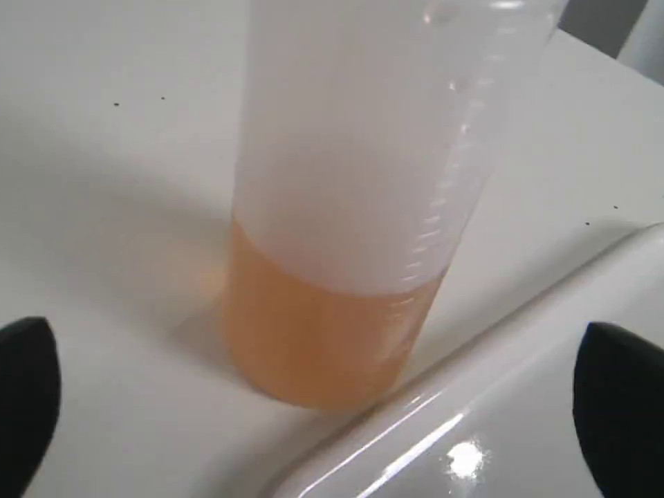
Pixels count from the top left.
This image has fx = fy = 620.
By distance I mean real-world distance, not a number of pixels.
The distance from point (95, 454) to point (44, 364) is 8 centimetres.
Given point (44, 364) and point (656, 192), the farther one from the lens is point (656, 192).
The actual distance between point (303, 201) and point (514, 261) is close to 16 centimetres.
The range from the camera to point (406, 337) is 19 centimetres.
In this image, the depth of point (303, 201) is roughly 14 centimetres.
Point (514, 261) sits 28 centimetres from the camera.
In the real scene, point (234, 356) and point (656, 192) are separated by 25 centimetres, point to point.
